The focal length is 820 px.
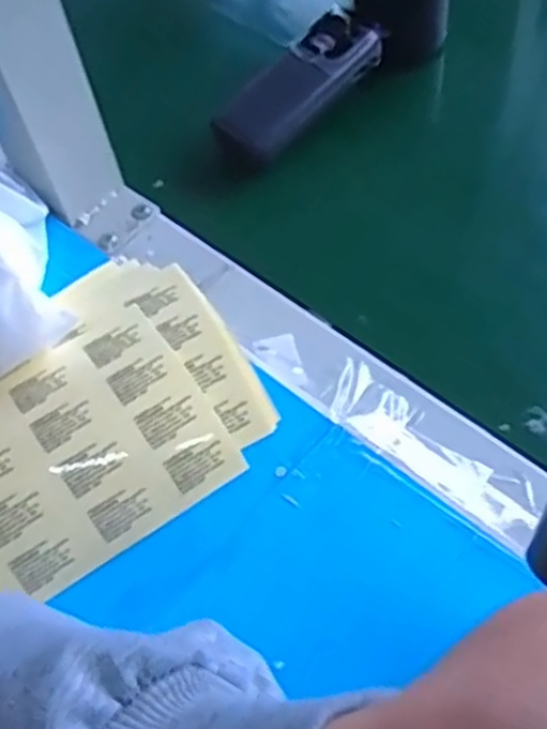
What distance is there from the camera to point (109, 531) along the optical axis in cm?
34.3

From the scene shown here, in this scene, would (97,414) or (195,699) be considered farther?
(97,414)

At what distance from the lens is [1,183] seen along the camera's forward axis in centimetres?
41.6

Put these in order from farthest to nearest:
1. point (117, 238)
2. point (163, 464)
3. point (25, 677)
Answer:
1. point (117, 238)
2. point (163, 464)
3. point (25, 677)

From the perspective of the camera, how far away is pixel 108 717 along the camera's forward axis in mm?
170

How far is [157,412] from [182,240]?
0.429ft

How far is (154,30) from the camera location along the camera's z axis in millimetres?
1841

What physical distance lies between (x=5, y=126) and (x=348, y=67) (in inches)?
7.42

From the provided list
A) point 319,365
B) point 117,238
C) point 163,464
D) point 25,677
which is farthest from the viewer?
point 117,238

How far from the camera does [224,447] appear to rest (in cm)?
35.6

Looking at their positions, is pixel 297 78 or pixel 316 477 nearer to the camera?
pixel 316 477

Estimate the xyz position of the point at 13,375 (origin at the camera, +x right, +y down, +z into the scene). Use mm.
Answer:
(-114, 5, 366)

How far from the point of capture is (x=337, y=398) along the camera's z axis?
15.07 inches

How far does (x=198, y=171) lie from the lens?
19.18 inches

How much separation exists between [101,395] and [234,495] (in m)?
0.07

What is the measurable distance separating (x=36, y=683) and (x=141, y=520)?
178 mm

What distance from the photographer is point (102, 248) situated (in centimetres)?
45.1

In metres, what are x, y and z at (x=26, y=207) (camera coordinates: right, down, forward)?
(-0.124, -0.078, 0.427)

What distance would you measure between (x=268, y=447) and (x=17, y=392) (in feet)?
0.37

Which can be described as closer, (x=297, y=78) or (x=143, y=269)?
(x=143, y=269)

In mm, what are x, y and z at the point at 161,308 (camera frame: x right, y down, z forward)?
(-51, -25, 379)

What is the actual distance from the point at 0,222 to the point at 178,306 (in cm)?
9.8

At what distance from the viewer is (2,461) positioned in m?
0.34
